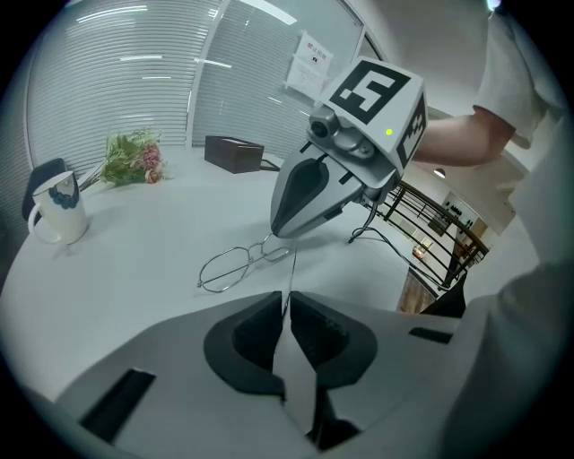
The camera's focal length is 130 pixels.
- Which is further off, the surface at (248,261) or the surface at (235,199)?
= surface at (235,199)
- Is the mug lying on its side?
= No, it's upright.
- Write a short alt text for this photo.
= A hand-held gripper reaches toward a pair of glasses on a white table, with a mug, a bunch of flowers and a dark box behind.
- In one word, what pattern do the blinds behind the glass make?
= Stripes
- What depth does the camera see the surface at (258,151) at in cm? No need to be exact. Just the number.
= 44
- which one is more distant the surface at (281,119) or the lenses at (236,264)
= surface at (281,119)
